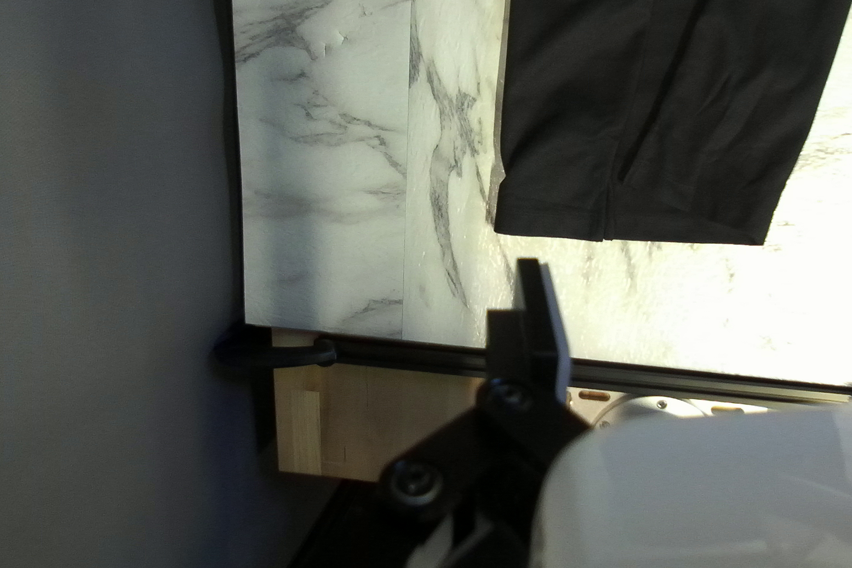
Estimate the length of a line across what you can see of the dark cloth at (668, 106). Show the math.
True span ≈ 24.3 cm
Edges: (503, 103), (815, 110)
Span in pixels = √((815 - 503)² + (110 - 103)²) = 312 px
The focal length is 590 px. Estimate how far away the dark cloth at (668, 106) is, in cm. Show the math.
Distance from the camera = focal length × true span / span in pixels = 590 × 24.3 / 312 = 46.0 cm
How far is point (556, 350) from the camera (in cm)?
10.9
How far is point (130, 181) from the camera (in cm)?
43.3
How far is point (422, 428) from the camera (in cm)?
59.9
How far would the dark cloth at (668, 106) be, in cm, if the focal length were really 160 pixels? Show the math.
Distance from the camera = focal length × true span / span in pixels = 160 × 24.3 / 312 = 12.5 cm
